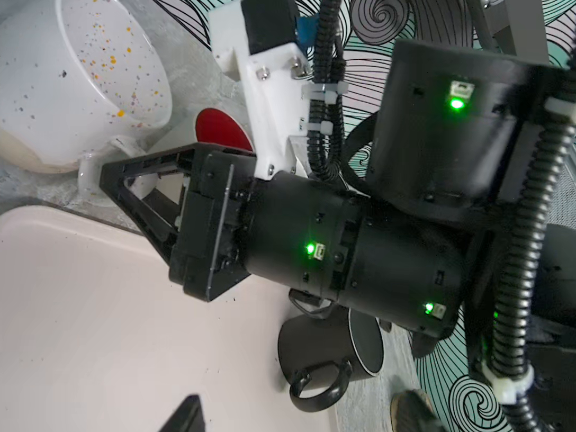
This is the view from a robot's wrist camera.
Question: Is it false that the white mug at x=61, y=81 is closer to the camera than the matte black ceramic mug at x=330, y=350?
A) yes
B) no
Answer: B)

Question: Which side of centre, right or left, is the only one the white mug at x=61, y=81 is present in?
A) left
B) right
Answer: A)

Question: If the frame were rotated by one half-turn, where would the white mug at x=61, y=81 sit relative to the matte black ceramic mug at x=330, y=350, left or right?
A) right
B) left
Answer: A)

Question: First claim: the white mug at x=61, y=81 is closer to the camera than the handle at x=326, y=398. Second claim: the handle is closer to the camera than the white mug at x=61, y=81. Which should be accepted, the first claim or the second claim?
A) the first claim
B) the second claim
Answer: A)

